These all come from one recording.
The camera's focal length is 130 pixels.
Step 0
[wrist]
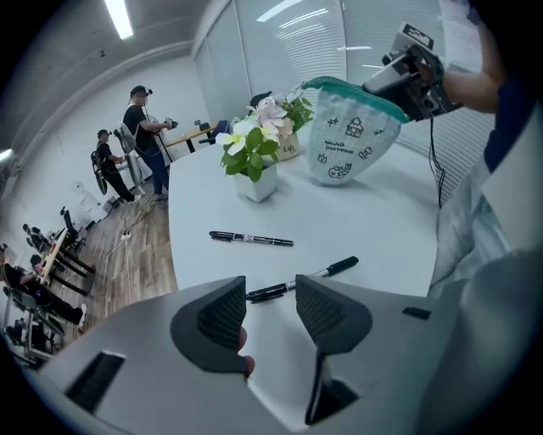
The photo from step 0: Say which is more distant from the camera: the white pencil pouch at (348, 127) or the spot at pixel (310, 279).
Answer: white pencil pouch at (348, 127)
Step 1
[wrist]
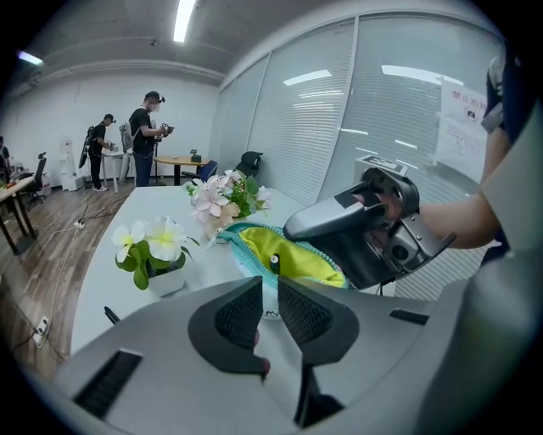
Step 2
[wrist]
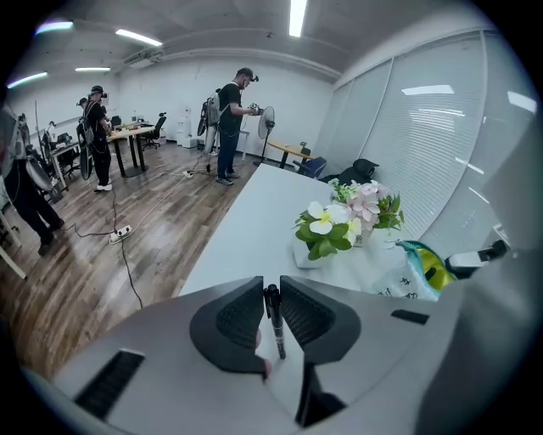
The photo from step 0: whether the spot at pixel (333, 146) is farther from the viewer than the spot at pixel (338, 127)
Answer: Yep.
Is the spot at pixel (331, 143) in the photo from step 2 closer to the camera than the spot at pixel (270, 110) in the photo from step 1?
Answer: Nope.
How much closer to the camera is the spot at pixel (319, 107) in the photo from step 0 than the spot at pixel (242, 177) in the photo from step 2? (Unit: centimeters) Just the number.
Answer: 223.3
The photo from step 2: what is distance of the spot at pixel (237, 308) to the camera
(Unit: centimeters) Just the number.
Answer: 6.8
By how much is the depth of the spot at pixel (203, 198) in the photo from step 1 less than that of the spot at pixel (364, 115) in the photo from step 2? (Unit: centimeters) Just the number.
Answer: 92.9
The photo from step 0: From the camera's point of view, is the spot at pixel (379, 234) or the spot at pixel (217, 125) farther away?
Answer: spot at pixel (217, 125)
